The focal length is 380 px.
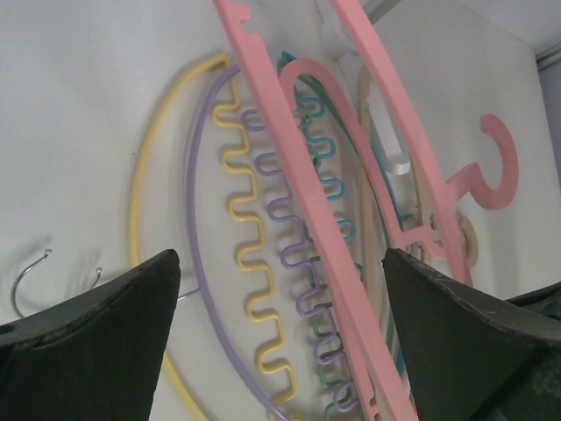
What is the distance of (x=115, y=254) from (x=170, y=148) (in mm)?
104

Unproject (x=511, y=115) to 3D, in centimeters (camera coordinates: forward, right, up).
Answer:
(67.6, 42.1, 17.4)

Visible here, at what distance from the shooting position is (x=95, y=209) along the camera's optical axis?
11.79 inches

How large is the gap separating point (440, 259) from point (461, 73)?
1.133 feet

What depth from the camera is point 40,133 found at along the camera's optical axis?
291 millimetres

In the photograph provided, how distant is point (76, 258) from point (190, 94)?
0.588ft

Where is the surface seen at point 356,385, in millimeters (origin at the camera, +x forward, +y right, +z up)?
(363, 74, -170)

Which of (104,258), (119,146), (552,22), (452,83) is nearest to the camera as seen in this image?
(104,258)

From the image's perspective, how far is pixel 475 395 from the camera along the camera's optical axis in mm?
79

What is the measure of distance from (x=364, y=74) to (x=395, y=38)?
141 mm

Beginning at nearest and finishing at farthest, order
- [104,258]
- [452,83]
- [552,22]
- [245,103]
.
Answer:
[104,258] → [245,103] → [452,83] → [552,22]

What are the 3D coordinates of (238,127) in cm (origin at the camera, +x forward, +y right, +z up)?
(37.8, -4.2, 8.3)

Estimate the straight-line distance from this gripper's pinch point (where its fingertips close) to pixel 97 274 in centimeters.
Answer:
19.9

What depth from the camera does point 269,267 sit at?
36.4 cm

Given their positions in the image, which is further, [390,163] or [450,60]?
[450,60]

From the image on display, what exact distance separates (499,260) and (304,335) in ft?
1.202

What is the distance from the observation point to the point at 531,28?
2.405 ft

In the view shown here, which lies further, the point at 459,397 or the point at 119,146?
the point at 119,146

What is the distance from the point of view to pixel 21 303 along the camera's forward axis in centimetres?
26.4

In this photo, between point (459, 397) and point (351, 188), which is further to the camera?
point (351, 188)

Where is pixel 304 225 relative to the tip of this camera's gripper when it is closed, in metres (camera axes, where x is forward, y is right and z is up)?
(0.239, 0.024, 0.003)

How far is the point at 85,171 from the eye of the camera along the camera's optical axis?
301mm

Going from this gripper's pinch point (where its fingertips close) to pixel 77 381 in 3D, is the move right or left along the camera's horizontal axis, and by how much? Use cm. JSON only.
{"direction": "left", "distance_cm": 4.2}

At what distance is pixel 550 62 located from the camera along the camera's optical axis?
800mm

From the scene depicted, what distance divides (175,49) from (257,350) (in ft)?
0.966

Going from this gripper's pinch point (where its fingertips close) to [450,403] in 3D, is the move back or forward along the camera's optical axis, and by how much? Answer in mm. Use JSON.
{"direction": "back", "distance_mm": 58}

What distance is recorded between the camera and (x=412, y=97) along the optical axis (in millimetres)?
534
